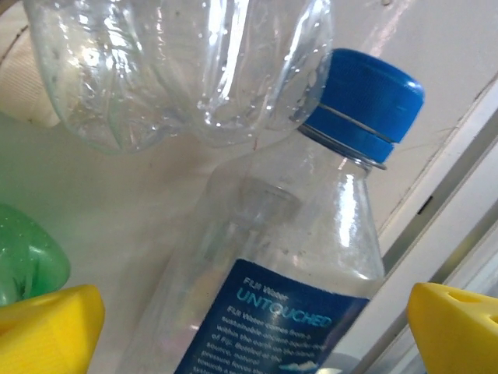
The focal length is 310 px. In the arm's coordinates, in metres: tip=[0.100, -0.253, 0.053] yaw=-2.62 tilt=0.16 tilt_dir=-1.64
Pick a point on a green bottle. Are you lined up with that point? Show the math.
Green bottle: at (23, 261)
Going straight down, the gripper lands at: (254, 300)
Error right in the picture ~ -0.079 m
Error up in the picture ~ 0.005 m
Picture right, in the arm's axes = (cos(yaw), sin(yaw)) = (cos(-2.62), sin(-2.62)) = (-0.867, -0.498)
Picture up, in the arm's axes = (-sin(yaw), cos(yaw)) = (0.498, -0.867)
Move = error right * picture right + error up * picture up = -0.079 * (-0.867, -0.498) + 0.005 * (0.498, -0.867) = (0.071, 0.035) m
New position = tip + move = (0.100, -0.253) + (0.071, 0.035) = (0.171, -0.218) m
Length of the move = sqrt(0.071**2 + 0.035**2) = 0.079 m
Lined up (within 0.02 m)? 0.079 >= 0.02, so no
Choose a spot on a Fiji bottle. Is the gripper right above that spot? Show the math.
Fiji bottle: at (296, 257)
Going straight down, the gripper lands at: (254, 300)
Error right in the picture ~ 0.009 m
Error up in the picture ~ 0.024 m
Picture right, in the arm's axes = (cos(yaw), sin(yaw)) = (cos(-2.62), sin(-2.62)) = (-0.867, -0.498)
Picture up, in the arm's axes = (-sin(yaw), cos(yaw)) = (0.498, -0.867)
Move = error right * picture right + error up * picture up = 0.009 * (-0.867, -0.498) + 0.024 * (0.498, -0.867) = (0.004, -0.025) m
New position = tip + move = (0.100, -0.253) + (0.004, -0.025) = (0.104, -0.278) m
Length of the move = sqrt(0.004**2 + (-0.025)**2) = 0.025 m
Lined up (within 0.02 m)? 0.025 >= 0.02, so no
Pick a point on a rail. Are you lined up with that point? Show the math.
Rail: at (443, 218)
Going straight down, the gripper lands at: (254, 300)
Error right in the picture ~ 0.089 m
Error up in the picture ~ 0.005 m
Picture right, in the arm's axes = (cos(yaw), sin(yaw)) = (cos(-2.62), sin(-2.62)) = (-0.867, -0.498)
Picture up, in the arm's axes = (-sin(yaw), cos(yaw)) = (0.498, -0.867)
Move = error right * picture right + error up * picture up = 0.089 * (-0.867, -0.498) + 0.005 * (0.498, -0.867) = (-0.075, -0.049) m
New position = tip + move = (0.100, -0.253) + (-0.075, -0.049) = (0.025, -0.302) m
Length of the move = sqrt((-0.075)**2 + (-0.049)**2) = 0.090 m
Lined up (within 0.02 m)? 0.090 >= 0.02, so no
